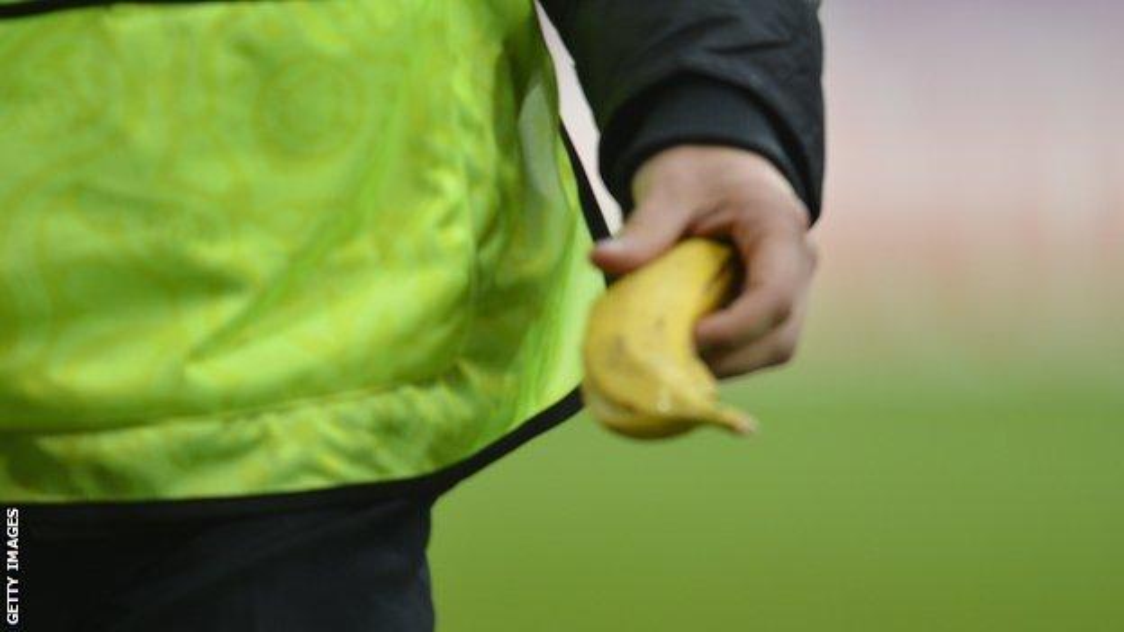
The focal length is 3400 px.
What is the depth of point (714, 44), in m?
1.954
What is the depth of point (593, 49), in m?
2.017
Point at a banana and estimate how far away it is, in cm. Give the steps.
Location: (660, 346)
Endpoints: (636, 436), (687, 240)
Apparent span = sqrt((687 - 636)^2 + (436 - 240)^2) = 203 px
Physical span: about 10.5 cm
Depth = focal length * physical span / apparent span = 3400 * 10.5 / 203 = 175.9 cm
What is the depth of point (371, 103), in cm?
195.8
